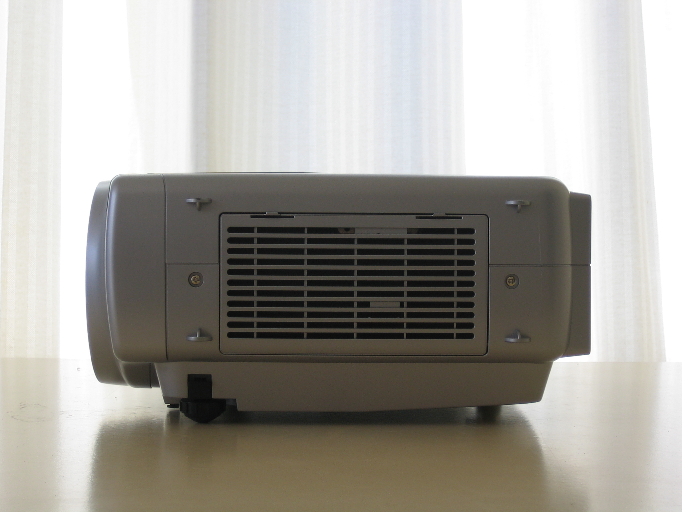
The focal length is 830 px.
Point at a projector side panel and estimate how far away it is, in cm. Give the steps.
Position in the image: (137, 268)
Edge pixels: (136, 175), (137, 361)
Size in the image = √((137 - 136)² + (361 - 175)²) = 186 px
Physical size ≈ 11.0 cm
Depth = focal length × physical size / size in the image = 830 × 11.0 / 186 = 49.1 cm
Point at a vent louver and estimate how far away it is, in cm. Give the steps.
Position in the image: (354, 283)
Edge pixels: (221, 283), (487, 285)
Size in the image = √((487 - 221)² + (285 - 283)²) = 266 px
Physical size ≈ 16.0 cm
Depth = focal length × physical size / size in the image = 830 × 16.0 / 266 = 49.9 cm
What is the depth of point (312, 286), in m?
0.499
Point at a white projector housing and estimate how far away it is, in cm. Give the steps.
Position in the image: (335, 289)
Edge pixels: (87, 289), (588, 289)
Size in the image = 588 - 87 = 501 px
Physical size ≈ 30.1 cm
Depth = focal length × physical size / size in the image = 830 × 30.1 / 501 = 49.9 cm
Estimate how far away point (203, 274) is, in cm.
49.9
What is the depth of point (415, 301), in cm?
50.4
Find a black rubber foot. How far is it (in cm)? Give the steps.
Position in the image: (202, 409)
Edge pixels: (180, 409), (224, 409)
Size in the image = 224 - 180 = 44 px
Physical size ≈ 2.7 cm
Depth = focal length × physical size / size in the image = 830 × 2.7 / 44 = 50.9 cm
